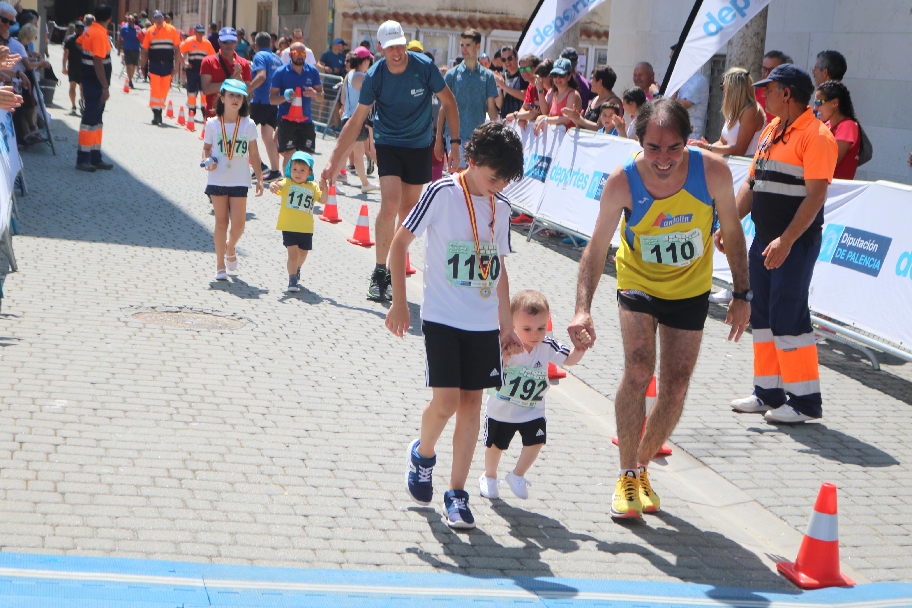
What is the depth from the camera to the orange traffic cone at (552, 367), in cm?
593.0
